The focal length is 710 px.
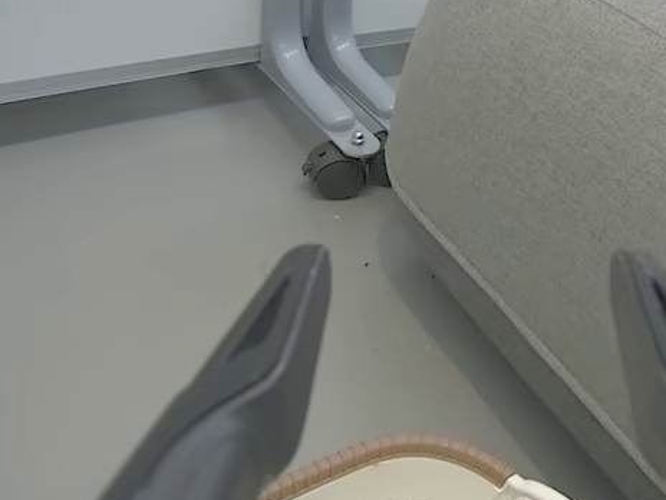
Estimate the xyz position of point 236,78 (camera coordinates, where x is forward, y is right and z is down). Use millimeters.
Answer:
(885, -114, -210)

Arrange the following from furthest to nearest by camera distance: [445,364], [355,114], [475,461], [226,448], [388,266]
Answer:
1. [355,114]
2. [388,266]
3. [445,364]
4. [475,461]
5. [226,448]

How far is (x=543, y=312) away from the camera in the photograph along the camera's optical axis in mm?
449

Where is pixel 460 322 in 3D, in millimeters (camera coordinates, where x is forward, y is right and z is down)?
(636, 117, 67)

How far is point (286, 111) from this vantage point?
847 mm

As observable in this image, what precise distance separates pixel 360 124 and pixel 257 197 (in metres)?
0.130

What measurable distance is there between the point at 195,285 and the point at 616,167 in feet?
1.290

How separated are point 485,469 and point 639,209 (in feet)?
0.528

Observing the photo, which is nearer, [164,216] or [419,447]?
[419,447]

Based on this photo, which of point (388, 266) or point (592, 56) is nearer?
point (592, 56)

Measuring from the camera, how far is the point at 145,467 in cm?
7.4

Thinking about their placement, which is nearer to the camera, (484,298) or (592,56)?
(592,56)

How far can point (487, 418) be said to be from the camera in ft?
1.850

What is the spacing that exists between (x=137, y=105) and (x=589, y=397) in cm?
59.9

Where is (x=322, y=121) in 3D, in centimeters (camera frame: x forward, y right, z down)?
(73.8, -0.9, -13.4)

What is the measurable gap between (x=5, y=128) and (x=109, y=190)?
0.144m

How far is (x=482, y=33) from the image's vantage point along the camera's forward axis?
451 millimetres

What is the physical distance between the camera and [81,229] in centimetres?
67.7

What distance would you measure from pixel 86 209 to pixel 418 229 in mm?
321

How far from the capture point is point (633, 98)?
0.363m

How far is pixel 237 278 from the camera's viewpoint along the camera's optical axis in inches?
25.62

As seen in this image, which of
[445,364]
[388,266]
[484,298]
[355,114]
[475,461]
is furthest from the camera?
[355,114]

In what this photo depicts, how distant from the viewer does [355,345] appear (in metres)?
0.607
